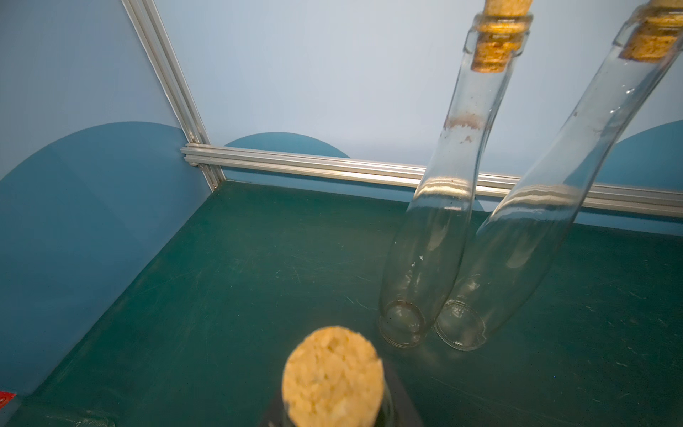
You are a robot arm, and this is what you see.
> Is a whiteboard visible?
no
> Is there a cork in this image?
yes
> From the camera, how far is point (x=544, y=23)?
0.319 m
